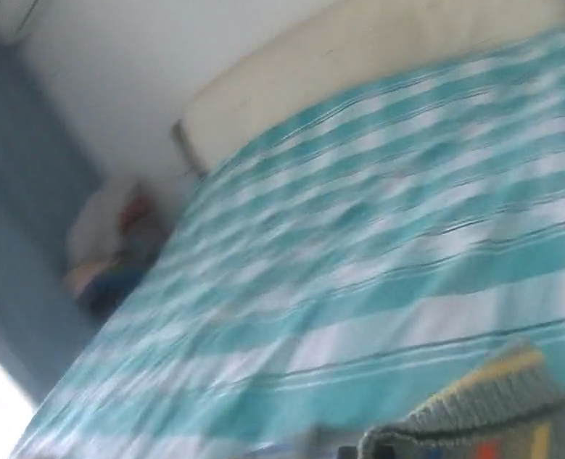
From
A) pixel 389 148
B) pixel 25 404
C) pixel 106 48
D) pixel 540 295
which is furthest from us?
pixel 106 48

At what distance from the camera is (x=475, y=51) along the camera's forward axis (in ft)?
4.22

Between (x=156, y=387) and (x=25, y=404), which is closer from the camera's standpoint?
(x=156, y=387)

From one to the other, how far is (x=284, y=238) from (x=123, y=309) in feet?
2.60

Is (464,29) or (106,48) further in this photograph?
(106,48)

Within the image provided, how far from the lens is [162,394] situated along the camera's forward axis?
0.75m

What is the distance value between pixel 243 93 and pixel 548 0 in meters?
1.20

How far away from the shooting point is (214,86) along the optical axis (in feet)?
6.25

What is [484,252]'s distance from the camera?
516 mm

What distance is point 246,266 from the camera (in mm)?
1088

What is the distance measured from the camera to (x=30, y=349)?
1893 millimetres

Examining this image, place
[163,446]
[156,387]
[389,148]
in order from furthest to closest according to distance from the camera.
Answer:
[389,148]
[156,387]
[163,446]

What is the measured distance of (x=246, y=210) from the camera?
1.54m

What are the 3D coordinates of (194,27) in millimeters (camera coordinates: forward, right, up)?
(1909, -436, 960)

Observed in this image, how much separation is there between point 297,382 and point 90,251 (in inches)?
80.90

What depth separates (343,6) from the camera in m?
1.49

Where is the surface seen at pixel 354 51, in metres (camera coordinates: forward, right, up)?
(1.501, 0.226, 0.649)

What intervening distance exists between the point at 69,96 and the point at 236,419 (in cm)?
258.7

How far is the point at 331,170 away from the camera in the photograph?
133.8 cm

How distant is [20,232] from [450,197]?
2143mm

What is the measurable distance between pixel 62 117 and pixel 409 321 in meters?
2.77

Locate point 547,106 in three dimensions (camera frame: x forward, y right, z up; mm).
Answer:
(846, 561, 309)

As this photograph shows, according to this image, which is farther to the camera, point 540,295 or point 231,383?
point 231,383
